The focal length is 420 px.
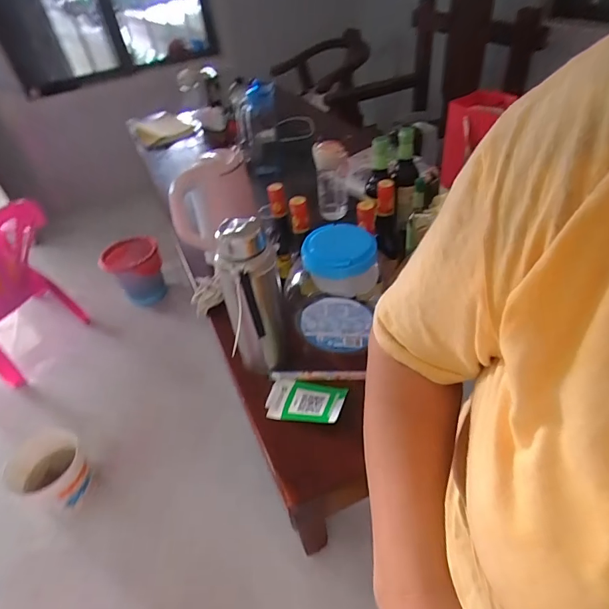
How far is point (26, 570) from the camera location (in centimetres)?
124.1

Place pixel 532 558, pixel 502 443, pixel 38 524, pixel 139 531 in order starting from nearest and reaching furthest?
pixel 532 558 → pixel 502 443 → pixel 139 531 → pixel 38 524

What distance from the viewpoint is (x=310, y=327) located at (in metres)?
0.698

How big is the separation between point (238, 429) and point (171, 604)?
0.438 metres

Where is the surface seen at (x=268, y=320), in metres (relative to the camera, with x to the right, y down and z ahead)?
(-0.058, 0.025, 0.670)

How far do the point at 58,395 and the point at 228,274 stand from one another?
1400 mm

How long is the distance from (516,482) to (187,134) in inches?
70.70

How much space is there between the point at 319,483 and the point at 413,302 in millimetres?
397

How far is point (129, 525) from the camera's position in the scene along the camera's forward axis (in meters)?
1.087

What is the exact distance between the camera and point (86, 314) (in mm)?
1921

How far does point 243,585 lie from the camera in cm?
106.2

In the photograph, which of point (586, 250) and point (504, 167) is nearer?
point (586, 250)

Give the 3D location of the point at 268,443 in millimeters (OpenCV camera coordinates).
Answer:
(-55, 213, 641)

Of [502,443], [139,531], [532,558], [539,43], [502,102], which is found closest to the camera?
[532,558]

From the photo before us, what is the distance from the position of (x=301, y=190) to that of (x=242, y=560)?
1030 mm

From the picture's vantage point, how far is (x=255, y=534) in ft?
3.623

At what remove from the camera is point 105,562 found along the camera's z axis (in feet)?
3.462

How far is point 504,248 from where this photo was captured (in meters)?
0.206

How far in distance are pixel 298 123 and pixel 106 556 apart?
1541 mm

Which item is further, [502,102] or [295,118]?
[295,118]

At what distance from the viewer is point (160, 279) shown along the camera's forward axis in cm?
192.9

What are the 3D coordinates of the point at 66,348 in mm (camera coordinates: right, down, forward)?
(-1168, 217, 2048)
